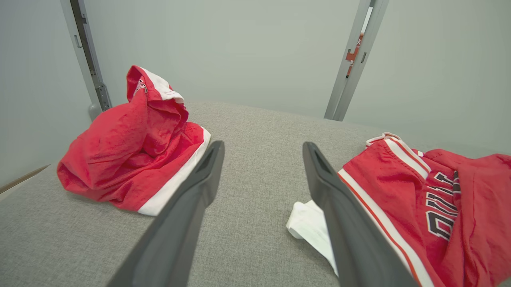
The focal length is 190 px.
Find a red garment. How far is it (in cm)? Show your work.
Pixel: (128, 162)
Edges: (97, 200), (180, 95)
Size in pixels = √((180 − 97)² + (200 − 95)²) = 134 px
Actual size ≈ 15.4 cm
Distance = focal length × actual size ÷ size in pixels = 190 × 15.4 ÷ 134 = 21.8 cm
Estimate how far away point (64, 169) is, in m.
0.208
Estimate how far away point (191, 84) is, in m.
0.785
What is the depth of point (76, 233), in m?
0.187
